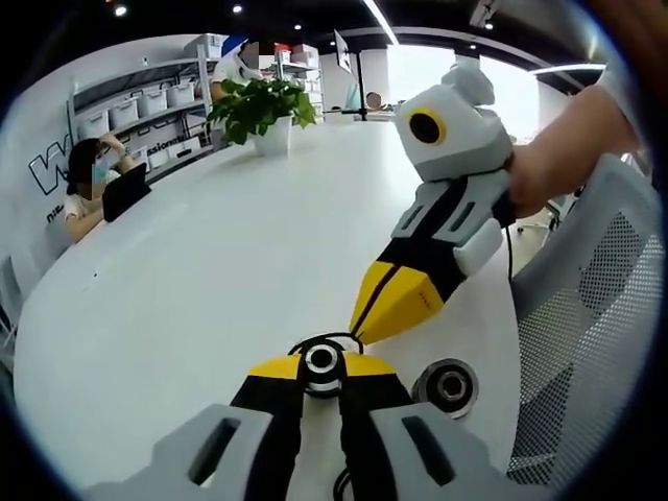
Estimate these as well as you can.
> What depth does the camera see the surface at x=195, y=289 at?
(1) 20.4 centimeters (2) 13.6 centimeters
1
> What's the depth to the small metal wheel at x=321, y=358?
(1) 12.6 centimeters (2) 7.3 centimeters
1
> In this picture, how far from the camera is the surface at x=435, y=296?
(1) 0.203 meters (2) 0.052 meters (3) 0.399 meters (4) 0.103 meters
4
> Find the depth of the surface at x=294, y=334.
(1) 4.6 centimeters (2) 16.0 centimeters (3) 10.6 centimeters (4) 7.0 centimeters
2
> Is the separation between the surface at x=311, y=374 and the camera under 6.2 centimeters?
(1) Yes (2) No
2
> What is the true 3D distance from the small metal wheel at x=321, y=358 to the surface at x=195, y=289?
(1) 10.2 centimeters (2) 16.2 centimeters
2
